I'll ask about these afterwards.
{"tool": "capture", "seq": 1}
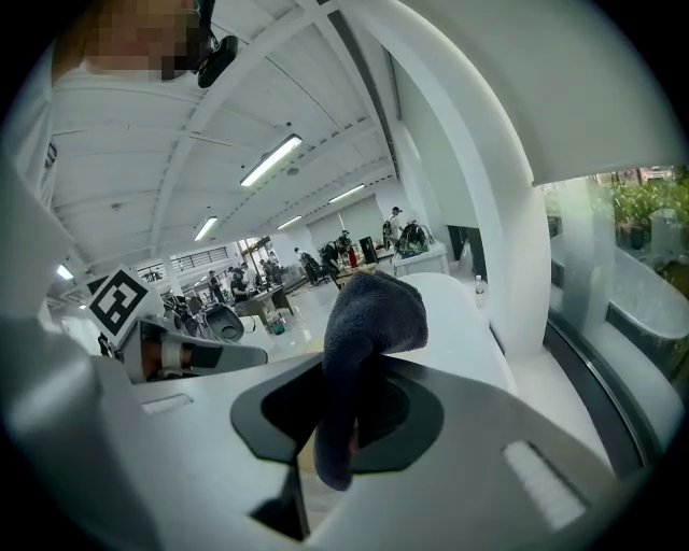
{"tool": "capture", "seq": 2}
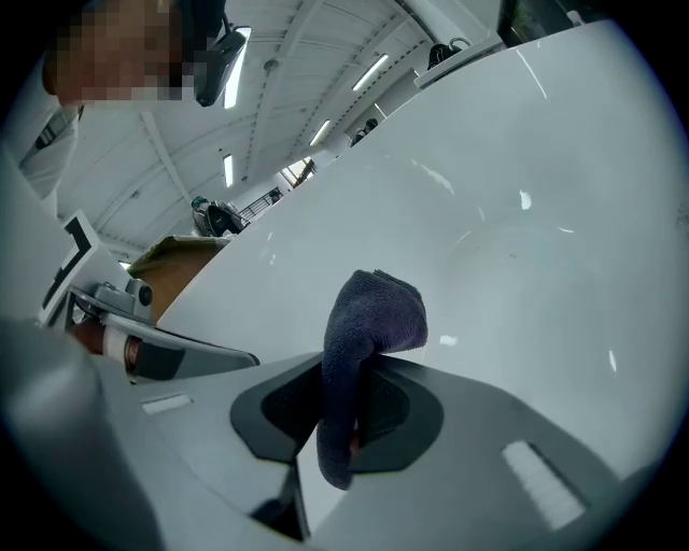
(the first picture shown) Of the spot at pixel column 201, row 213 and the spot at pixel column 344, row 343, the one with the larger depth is the spot at pixel column 201, row 213.
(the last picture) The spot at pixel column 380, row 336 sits 0.08m from the camera.
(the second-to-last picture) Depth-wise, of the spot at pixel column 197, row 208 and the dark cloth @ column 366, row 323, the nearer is the dark cloth @ column 366, row 323.
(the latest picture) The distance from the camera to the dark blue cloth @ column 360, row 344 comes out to 0.08m.
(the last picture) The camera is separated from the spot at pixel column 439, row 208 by 0.49m.
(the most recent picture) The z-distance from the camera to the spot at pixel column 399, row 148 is 0.49m.
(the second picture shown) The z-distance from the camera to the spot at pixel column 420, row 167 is 0.49m.
